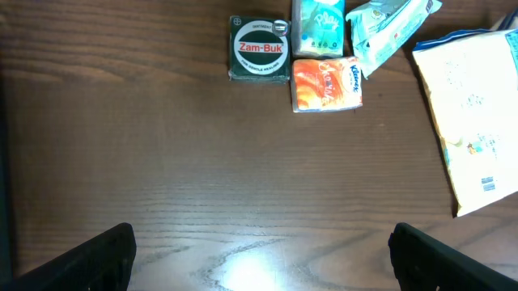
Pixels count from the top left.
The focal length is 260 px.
the teal pouch at pixel 387,20 lateral side relative to the gripper ... Right
the barcode at pixel 488,184 lateral side relative to the gripper ... Right
viewer distance to the barcode at pixel 488,184 ... 0.331 meters
fingertips to the green Zam-Buk tin at pixel 260,43 ... 0.223 meters
the teal pouch at pixel 387,20 approach depth from fingertips ... 0.225 meters
gripper-frame up/down to the teal pouch at pixel 387,20 ... 0.070 meters up
